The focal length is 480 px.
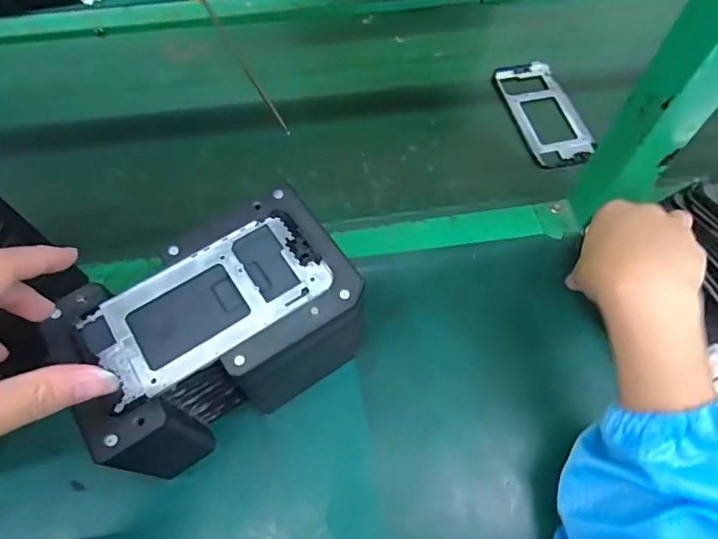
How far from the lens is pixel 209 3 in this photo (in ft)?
2.147

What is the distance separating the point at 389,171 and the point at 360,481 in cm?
31.6

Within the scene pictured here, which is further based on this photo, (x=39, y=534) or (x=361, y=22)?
(x=361, y=22)

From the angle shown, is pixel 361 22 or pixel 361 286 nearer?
pixel 361 286

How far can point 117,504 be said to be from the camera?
1.207 feet

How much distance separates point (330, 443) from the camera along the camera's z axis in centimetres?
38.4

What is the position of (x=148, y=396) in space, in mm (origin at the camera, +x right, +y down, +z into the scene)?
(-125, 75, 287)

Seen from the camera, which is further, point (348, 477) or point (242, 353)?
point (348, 477)

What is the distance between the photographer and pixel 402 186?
0.519 meters

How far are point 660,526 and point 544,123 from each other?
432 mm

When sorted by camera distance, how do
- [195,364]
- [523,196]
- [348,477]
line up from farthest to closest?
[523,196] → [348,477] → [195,364]

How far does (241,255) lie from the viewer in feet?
1.101

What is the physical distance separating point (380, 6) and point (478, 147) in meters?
0.274

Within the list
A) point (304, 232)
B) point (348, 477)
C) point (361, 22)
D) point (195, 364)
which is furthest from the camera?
point (361, 22)

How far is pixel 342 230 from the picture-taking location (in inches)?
18.95

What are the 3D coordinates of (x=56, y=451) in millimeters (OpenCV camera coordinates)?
(-237, 143, 378)

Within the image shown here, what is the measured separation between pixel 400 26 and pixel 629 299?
1.674 ft

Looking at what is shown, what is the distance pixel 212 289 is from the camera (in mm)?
324

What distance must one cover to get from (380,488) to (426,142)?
368mm

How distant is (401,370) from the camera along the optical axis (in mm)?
415

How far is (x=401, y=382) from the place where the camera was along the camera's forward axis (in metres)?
0.410

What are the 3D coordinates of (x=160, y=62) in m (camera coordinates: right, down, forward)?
(-0.260, -0.272, 0.632)

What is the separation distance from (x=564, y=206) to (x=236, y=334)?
1.167ft
